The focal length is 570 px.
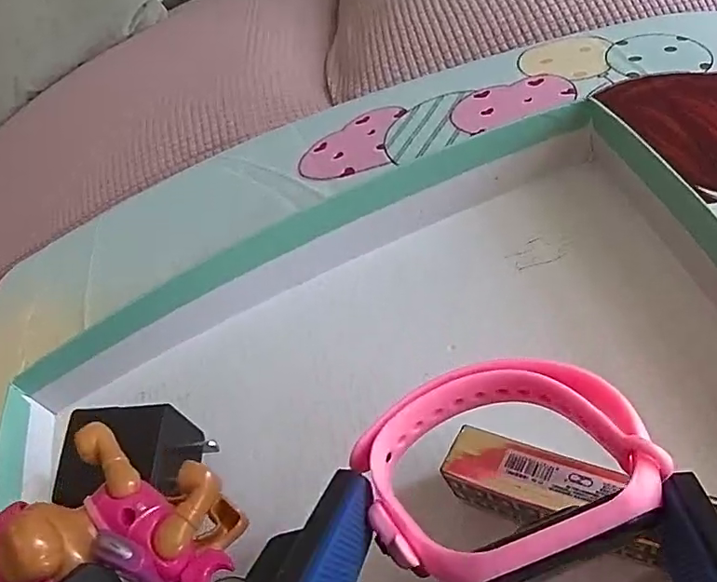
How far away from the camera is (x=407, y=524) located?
108mm

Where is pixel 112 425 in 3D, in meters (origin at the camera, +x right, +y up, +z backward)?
(-0.093, -0.046, -0.194)

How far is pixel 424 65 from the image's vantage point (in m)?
0.39

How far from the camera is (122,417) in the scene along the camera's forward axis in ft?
0.64

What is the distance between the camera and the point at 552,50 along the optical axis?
0.30 m

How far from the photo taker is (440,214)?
22.9cm

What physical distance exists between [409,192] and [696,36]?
20.4 cm

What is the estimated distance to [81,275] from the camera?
0.33 metres

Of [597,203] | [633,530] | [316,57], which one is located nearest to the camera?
[633,530]

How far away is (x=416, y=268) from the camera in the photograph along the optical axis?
219mm

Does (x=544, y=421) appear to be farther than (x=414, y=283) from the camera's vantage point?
No

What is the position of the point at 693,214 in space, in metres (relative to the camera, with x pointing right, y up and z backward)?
(0.105, 0.026, -0.159)

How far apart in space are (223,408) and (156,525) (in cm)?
7.9

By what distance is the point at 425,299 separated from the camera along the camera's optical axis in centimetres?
20.9

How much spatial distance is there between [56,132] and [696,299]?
2.107 ft

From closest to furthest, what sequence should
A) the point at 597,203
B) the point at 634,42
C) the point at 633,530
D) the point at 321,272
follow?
the point at 633,530
the point at 597,203
the point at 321,272
the point at 634,42

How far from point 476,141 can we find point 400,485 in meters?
0.13

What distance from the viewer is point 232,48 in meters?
0.53

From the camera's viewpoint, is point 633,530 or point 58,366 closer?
point 633,530

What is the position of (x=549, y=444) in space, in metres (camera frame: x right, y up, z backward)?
(0.055, -0.045, -0.156)

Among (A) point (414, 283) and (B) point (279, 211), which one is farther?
(B) point (279, 211)

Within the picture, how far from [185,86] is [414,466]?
1.475 feet
